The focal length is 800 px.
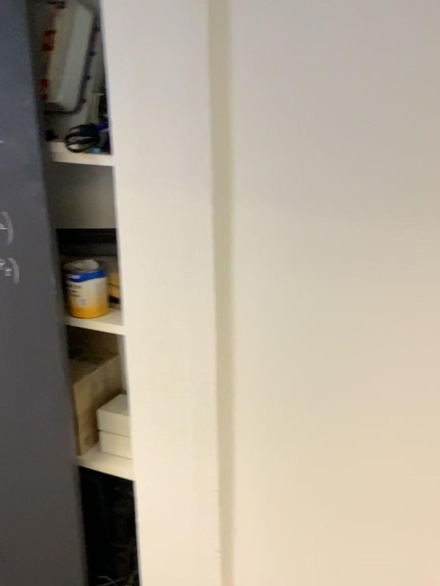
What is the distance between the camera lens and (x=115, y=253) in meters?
1.92

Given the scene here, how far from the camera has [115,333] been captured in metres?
2.08

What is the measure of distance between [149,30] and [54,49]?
42cm

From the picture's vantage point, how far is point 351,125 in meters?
1.39

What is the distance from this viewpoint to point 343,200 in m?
1.43

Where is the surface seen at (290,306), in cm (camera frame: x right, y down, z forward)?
(13, 3, 155)

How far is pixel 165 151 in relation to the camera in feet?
5.09

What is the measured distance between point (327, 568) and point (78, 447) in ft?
2.42

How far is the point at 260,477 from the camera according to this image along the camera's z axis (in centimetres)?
170

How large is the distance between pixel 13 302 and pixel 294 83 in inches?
35.5

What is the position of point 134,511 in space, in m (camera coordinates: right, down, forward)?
(-0.20, 0.52, 1.89)

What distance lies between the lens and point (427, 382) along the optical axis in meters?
1.46

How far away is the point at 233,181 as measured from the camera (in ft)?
4.99

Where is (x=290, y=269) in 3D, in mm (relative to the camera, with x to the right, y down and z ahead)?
(133, -45, 1522)

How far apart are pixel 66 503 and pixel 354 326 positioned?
3.27ft

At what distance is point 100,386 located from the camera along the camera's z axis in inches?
81.7
